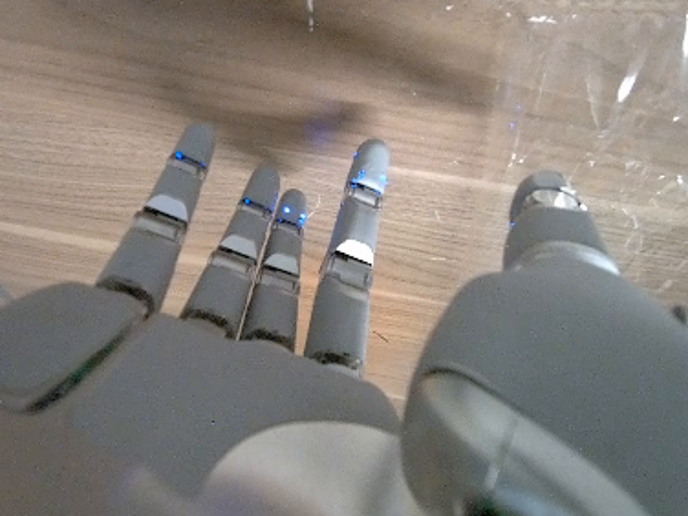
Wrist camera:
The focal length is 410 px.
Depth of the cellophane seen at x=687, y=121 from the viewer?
17.2 centimetres.
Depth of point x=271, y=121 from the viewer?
19.3 centimetres.
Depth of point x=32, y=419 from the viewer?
5.1 centimetres.
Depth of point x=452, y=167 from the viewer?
20.1 centimetres.
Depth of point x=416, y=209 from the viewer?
22.6 centimetres.
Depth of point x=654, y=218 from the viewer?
21.2 centimetres.
